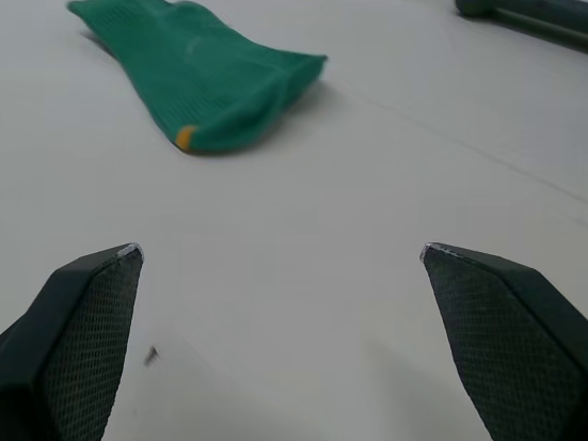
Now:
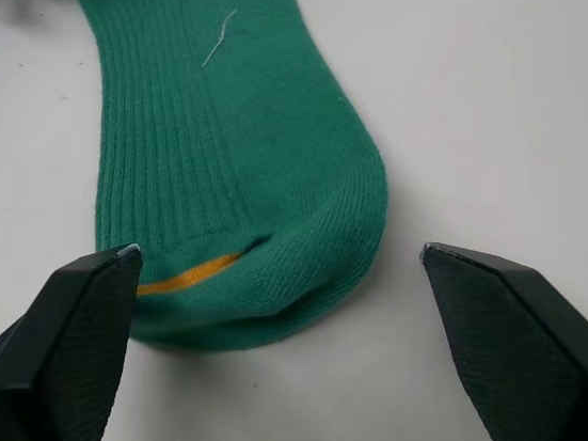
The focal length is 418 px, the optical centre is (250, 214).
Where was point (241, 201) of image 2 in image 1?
hidden
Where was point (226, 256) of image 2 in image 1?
hidden
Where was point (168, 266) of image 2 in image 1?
hidden
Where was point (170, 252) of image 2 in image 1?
hidden
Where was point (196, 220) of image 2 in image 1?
hidden
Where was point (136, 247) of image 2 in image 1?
on the gripper
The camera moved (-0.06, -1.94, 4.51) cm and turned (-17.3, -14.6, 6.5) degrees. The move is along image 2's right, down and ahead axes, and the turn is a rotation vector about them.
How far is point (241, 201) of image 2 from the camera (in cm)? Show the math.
Match in image 1: hidden, so can't triangulate
Depth: about 11.3 cm
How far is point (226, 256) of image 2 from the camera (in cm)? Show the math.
Match in image 1: hidden, so can't triangulate
Depth: about 10.6 cm
